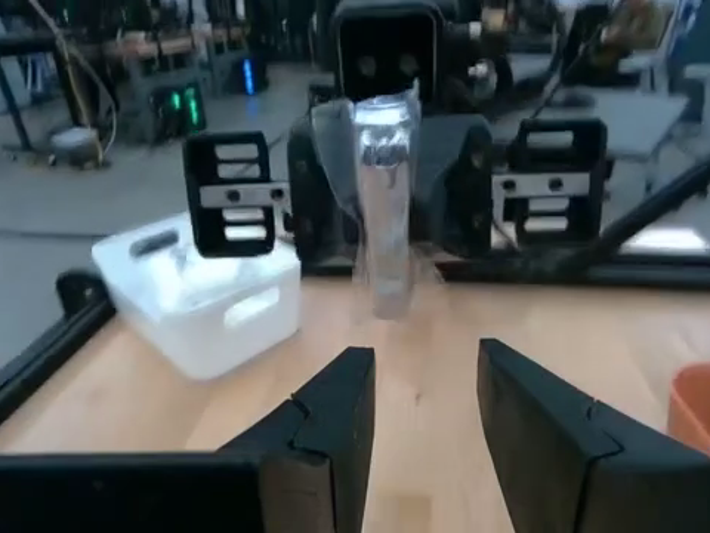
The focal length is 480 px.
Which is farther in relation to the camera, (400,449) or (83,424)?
(83,424)

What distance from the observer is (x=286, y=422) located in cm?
6.7

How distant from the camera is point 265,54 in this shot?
5418 mm

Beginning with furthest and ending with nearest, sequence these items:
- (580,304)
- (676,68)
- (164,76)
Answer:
(164,76), (676,68), (580,304)

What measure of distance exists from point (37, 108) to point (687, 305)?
5.268 metres

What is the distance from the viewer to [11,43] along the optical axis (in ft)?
11.857

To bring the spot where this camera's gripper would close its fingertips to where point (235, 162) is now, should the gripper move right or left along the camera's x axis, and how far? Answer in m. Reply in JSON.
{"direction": "left", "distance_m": 0.070}

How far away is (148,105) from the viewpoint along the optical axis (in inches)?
168.52

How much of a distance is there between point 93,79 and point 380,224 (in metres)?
4.702

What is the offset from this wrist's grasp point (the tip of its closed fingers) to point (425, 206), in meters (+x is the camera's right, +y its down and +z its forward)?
(0.007, -0.040, 0.046)

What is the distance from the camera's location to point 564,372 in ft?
1.371

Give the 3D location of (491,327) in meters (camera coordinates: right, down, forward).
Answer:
(0.140, 0.063, 0.481)

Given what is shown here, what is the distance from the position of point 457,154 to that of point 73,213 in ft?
11.293

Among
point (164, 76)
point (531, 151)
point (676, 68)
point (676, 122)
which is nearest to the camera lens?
point (531, 151)

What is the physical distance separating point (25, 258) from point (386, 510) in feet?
9.390

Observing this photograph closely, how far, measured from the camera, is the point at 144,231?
0.546 m

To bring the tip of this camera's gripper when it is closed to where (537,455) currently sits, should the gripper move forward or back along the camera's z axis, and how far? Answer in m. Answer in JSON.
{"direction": "back", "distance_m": 0.036}

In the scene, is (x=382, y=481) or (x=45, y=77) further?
(x=45, y=77)

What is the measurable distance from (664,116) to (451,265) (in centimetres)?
75.8

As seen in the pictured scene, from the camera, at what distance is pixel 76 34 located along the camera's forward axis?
3846 mm

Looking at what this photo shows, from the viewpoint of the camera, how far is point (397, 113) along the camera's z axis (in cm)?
12.7

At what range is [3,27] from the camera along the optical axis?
3.593 m

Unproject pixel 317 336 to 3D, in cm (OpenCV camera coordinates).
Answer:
(-3.7, 7.0, 48.3)

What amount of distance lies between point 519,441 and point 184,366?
1.295 feet

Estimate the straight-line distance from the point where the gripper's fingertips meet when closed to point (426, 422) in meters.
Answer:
0.290

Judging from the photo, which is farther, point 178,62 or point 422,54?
point 178,62

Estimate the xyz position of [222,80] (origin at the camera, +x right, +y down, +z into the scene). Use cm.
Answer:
(-140.2, -197.9, 519.1)
